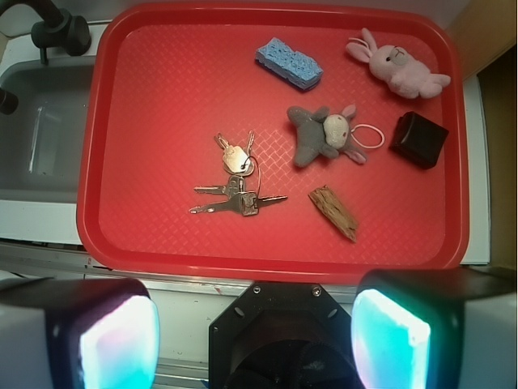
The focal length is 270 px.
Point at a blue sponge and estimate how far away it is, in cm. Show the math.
Position in the image: (289, 66)
Edges: (262, 46), (318, 81)
Size in pixels = sqrt((318 - 262)^2 + (81 - 46)^2) = 66 px
Physical size: about 7.3 cm
Distance = focal length * physical size / size in pixels = 270 * 7.3 / 66 = 29.9 cm
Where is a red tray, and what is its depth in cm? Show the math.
Position in the image: (163, 121)
Edges: (85, 134), (466, 149)
Size in pixels = sqrt((466 - 85)^2 + (149 - 134)^2) = 381 px
Physical size: about 41.4 cm
Distance = focal length * physical size / size in pixels = 270 * 41.4 / 381 = 29.3 cm
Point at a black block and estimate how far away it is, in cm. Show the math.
Position in the image: (418, 140)
Edges: (396, 128), (440, 152)
Size in pixels = sqrt((440 - 396)^2 + (152 - 128)^2) = 50 px
Physical size: about 5.0 cm
Distance = focal length * physical size / size in pixels = 270 * 5.0 / 50 = 27.0 cm
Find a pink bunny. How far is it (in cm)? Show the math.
Position in the image: (396, 68)
Edges: (386, 83), (406, 50)
Size in pixels = sqrt((406 - 386)^2 + (83 - 50)^2) = 39 px
Physical size: about 3.8 cm
Distance = focal length * physical size / size in pixels = 270 * 3.8 / 39 = 26.3 cm
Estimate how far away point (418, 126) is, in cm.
26.4
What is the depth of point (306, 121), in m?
0.263
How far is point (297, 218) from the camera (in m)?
0.285
